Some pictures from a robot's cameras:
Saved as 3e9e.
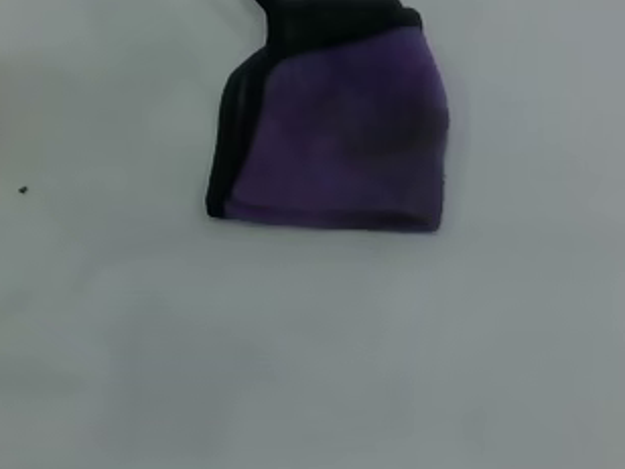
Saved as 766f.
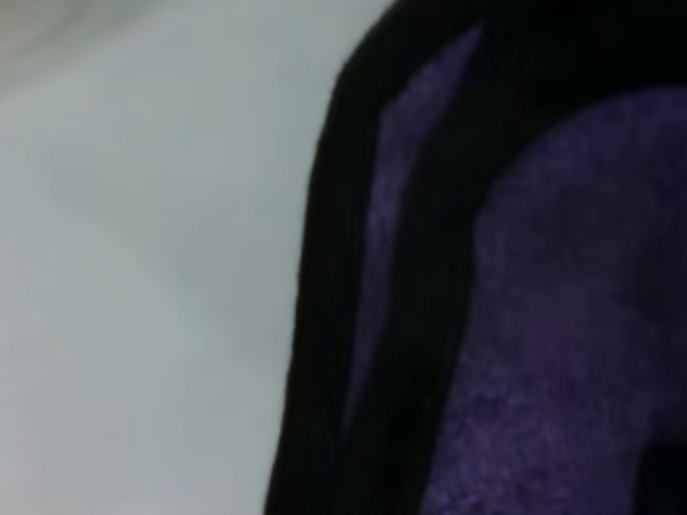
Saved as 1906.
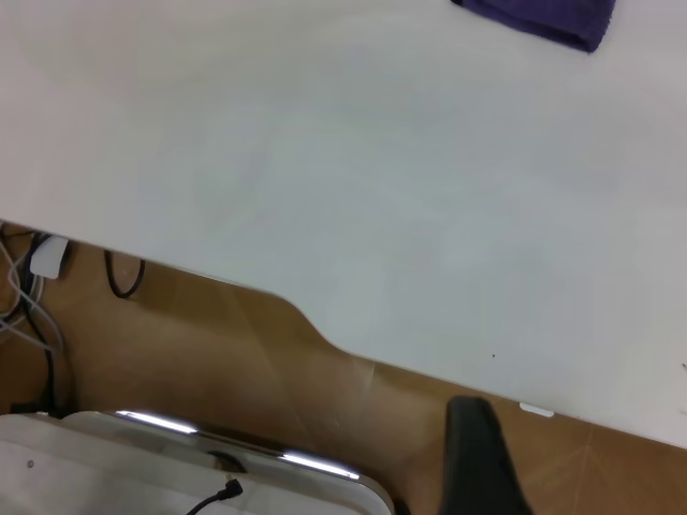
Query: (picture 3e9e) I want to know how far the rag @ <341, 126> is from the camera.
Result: It's roughly 57.2 cm from the lens.
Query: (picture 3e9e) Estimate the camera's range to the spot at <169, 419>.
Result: It's roughly 51.6 cm from the lens.
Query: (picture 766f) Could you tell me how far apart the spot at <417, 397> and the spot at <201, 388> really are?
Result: Roughly 3.1 cm.
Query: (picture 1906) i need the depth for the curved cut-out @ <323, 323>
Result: 44.1 cm or so.
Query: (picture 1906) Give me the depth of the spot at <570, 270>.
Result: The camera is 42.8 cm from the spot at <570, 270>.
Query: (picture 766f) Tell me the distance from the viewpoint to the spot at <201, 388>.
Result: 14.2 cm.
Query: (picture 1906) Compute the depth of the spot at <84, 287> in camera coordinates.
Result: Its depth is about 119.7 cm.
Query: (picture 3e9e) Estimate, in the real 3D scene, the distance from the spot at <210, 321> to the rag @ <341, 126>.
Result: It's about 11.1 cm.
